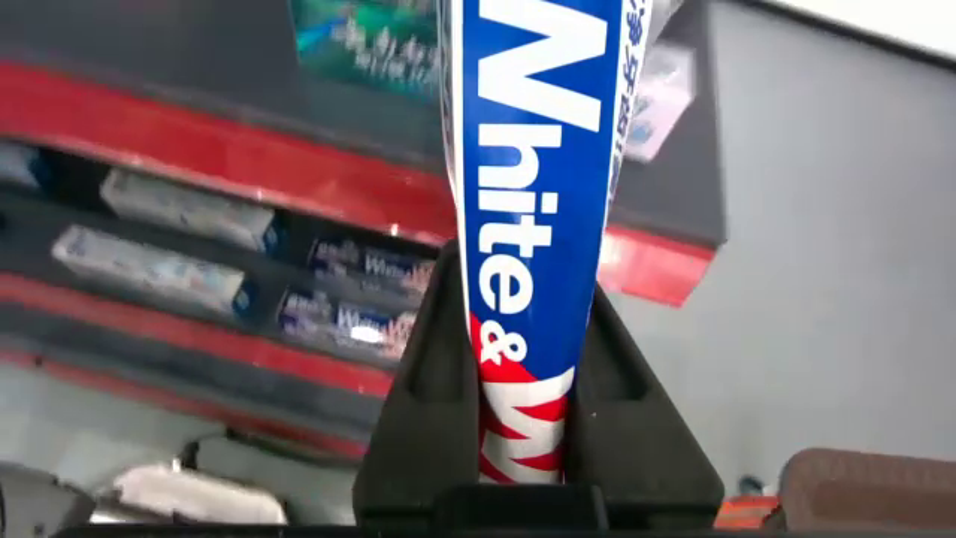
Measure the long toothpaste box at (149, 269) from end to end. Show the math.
True size ≈ 27.3 cm
Edges: (53, 243), (251, 297)
Apparent size = √((251 - 53)² + (297 - 243)²) = 205 px
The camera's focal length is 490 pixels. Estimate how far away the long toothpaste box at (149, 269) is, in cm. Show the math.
Distance = focal length × true size / apparent size = 490 × 27.3 / 205 = 65.3 cm
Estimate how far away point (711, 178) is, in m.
0.303
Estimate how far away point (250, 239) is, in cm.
74.2
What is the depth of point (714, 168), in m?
0.309
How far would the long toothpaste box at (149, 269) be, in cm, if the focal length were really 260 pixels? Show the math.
Distance = focal length × true size / apparent size = 260 × 27.3 / 205 = 34.6 cm
